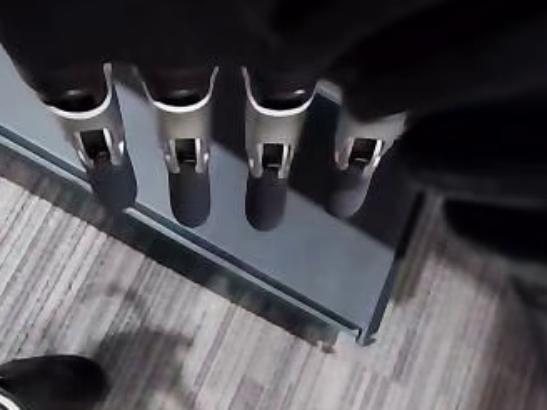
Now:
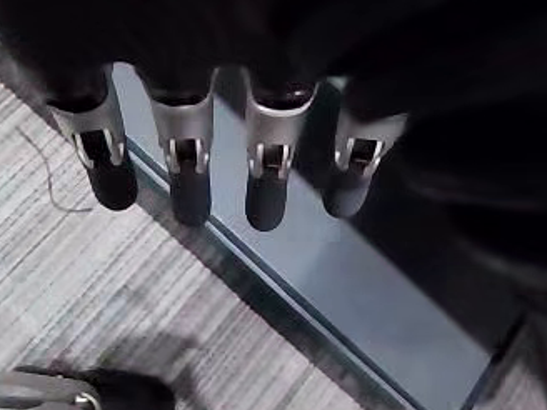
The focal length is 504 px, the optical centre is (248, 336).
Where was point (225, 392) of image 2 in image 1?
[153, 352]
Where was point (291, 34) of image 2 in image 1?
on the gripper
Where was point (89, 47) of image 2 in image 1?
on the gripper
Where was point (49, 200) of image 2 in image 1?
out of view
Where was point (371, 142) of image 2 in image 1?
on the gripper
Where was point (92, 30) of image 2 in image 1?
on the gripper
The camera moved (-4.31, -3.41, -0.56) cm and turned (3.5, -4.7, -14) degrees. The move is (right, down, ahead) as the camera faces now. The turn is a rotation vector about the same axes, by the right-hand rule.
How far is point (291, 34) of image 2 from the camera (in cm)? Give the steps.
In image 1: it moves with the camera, so can't triangulate
Depth by eye ≈ 6.6 cm
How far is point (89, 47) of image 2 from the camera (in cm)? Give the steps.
In image 1: it moves with the camera, so can't triangulate
Depth by eye ≈ 8.2 cm
